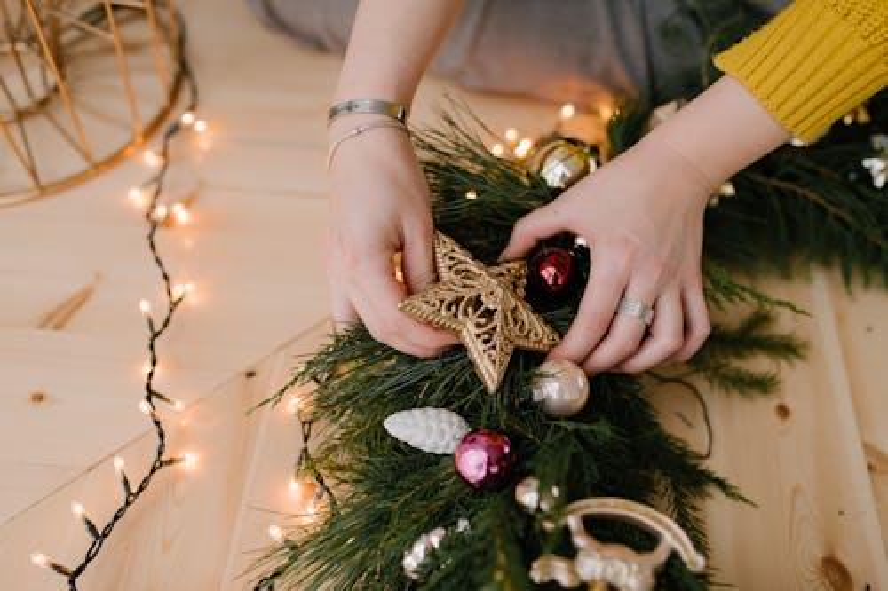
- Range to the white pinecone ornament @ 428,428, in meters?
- About 0.930m.
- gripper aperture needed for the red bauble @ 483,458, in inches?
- About 1.7in.
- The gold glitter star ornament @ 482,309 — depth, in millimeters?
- About 955mm.
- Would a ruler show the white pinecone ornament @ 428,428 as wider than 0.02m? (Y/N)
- Y.
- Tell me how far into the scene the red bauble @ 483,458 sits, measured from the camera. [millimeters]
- About 891mm.
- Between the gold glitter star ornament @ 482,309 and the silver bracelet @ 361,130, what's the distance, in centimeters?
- About 19.1cm.
